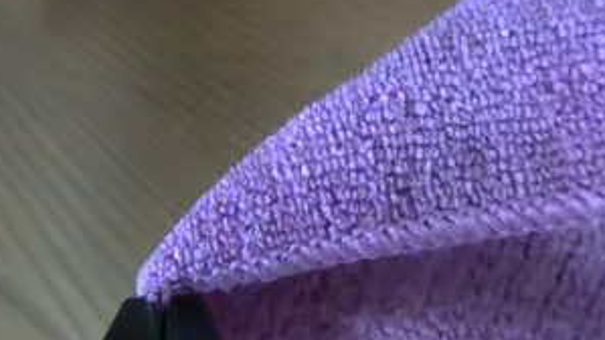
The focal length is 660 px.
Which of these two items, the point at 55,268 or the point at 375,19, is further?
the point at 55,268

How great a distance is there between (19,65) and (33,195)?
54 millimetres

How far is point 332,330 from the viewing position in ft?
0.449

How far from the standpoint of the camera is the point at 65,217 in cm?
22.3

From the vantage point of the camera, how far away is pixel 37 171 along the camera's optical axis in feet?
0.762

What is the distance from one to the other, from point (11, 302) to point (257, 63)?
128 mm

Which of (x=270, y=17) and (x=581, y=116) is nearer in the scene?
(x=581, y=116)

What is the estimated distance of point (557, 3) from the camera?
0.425ft

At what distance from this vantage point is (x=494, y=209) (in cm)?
11.4

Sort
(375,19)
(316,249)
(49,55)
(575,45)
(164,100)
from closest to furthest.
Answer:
1. (316,249)
2. (575,45)
3. (375,19)
4. (164,100)
5. (49,55)

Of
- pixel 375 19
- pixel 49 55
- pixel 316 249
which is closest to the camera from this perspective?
pixel 316 249

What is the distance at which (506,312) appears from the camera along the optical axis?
0.141 meters

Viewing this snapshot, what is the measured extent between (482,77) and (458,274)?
4.1cm

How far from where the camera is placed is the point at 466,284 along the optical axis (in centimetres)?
14.0

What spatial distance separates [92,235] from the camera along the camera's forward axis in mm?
216

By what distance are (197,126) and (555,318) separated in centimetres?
10.9

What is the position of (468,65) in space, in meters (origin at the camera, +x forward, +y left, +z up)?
(0.122, -0.028, 0.018)

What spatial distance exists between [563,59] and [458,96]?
0.066 ft

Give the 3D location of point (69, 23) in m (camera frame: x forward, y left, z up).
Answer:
(0.234, 0.087, 0.055)

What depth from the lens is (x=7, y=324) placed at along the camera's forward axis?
0.229 m

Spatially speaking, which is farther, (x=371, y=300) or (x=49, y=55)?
(x=49, y=55)

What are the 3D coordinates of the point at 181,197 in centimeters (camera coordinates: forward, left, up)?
(20.2, 3.8, -0.9)

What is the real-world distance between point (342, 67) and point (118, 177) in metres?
0.084
